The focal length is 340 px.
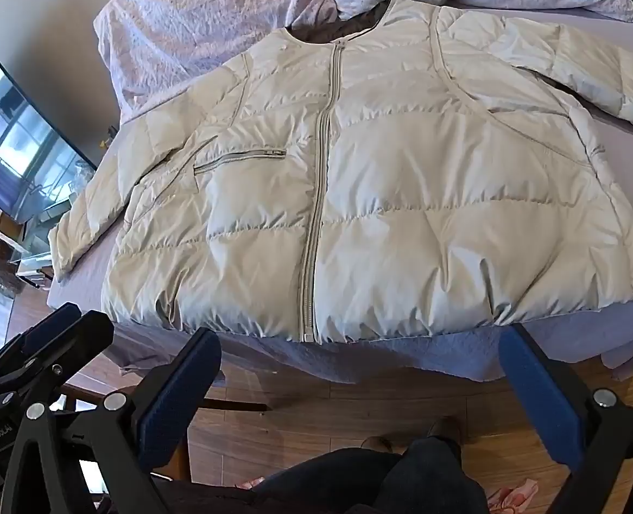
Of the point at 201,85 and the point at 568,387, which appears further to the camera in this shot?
the point at 201,85

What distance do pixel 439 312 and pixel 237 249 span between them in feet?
0.57

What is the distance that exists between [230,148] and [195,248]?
11.8 cm

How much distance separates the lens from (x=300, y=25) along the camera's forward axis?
0.51 metres

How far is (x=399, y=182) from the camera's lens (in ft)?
0.82

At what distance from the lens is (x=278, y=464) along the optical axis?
92.8 centimetres

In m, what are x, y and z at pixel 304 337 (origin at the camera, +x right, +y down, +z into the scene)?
(-0.010, 0.061, 0.250)

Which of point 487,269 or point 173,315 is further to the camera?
point 173,315

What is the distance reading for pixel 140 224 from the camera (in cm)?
37.1

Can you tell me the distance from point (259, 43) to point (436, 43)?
0.33 m

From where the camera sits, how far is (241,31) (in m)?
0.53

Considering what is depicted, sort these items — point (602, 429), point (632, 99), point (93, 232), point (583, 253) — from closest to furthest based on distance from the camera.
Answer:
point (602, 429), point (583, 253), point (632, 99), point (93, 232)

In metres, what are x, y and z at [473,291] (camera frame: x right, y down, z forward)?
(0.095, 0.022, 0.189)

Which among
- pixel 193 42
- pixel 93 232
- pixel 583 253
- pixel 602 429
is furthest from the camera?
pixel 193 42

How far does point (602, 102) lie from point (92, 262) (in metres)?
0.73

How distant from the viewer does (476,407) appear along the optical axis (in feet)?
2.57

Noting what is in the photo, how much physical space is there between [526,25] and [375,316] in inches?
16.35

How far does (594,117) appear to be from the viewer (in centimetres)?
25.0

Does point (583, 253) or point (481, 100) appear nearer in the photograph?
point (583, 253)

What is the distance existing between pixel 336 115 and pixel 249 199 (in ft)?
0.41

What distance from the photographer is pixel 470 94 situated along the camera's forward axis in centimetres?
28.0

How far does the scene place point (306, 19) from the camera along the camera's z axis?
1.633 feet

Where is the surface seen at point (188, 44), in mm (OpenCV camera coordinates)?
(-280, -422, 554)
